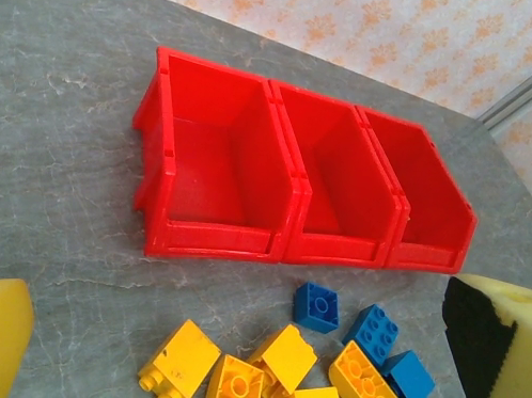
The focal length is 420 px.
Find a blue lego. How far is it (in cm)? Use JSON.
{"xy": [314, 301], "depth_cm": 35.8}
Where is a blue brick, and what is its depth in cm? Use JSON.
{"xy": [404, 371], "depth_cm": 34.4}
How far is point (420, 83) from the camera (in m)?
0.823
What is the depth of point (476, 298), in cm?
8.0
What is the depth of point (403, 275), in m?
0.465
